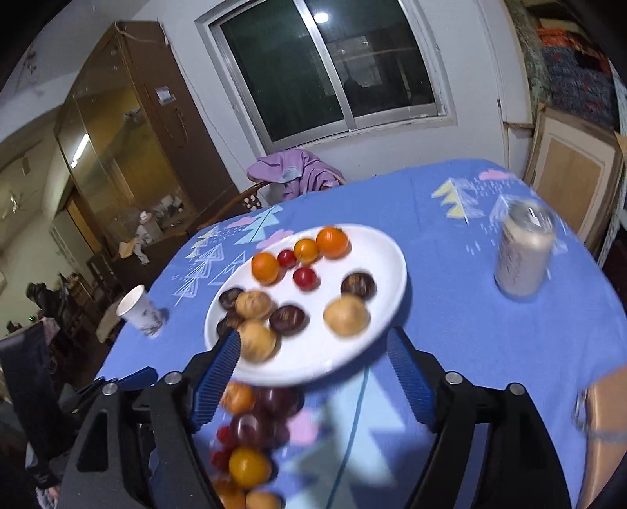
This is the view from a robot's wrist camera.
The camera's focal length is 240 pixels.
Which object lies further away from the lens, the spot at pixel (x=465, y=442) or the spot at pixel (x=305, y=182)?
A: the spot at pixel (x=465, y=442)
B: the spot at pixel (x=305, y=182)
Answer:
B: the spot at pixel (x=305, y=182)
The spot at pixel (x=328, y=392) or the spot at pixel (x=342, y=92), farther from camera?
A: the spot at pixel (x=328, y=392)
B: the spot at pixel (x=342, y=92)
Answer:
B: the spot at pixel (x=342, y=92)
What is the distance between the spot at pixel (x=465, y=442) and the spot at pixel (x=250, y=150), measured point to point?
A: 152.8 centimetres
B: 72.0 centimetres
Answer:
A: 152.8 centimetres
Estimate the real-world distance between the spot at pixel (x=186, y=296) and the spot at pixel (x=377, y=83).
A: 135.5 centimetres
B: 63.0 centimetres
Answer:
A: 135.5 centimetres
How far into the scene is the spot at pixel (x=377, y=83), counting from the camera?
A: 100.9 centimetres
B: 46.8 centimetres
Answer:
A: 100.9 centimetres
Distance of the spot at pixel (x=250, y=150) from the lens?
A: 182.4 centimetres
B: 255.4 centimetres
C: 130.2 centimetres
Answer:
C: 130.2 centimetres
